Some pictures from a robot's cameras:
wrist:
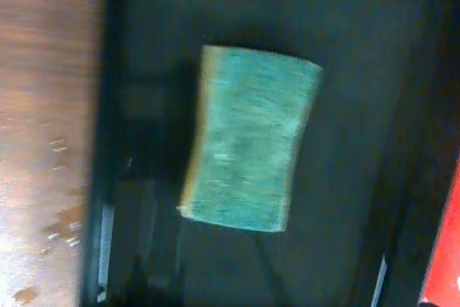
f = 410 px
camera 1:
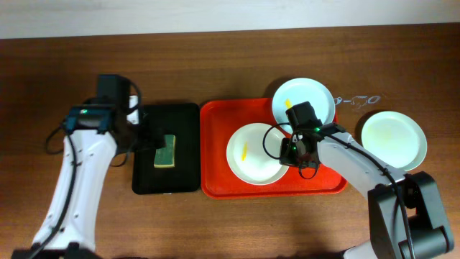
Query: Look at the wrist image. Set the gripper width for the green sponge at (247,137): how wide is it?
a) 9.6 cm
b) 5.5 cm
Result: b) 5.5 cm
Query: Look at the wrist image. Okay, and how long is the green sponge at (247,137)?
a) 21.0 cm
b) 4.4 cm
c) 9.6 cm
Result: c) 9.6 cm
